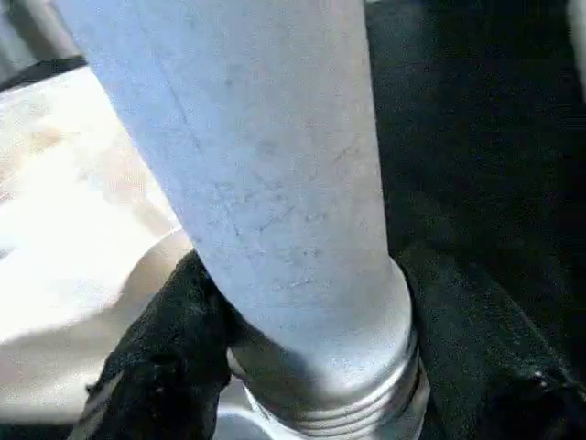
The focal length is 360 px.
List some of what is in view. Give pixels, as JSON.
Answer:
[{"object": "upright leg", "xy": [257, 165]}]

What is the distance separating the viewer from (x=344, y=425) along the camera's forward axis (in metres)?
0.09

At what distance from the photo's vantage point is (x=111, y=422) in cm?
5.9

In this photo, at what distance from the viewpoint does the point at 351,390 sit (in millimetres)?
86

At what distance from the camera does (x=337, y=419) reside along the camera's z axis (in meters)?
0.09

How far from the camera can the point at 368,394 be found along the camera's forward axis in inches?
3.40

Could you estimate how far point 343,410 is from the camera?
0.09 meters
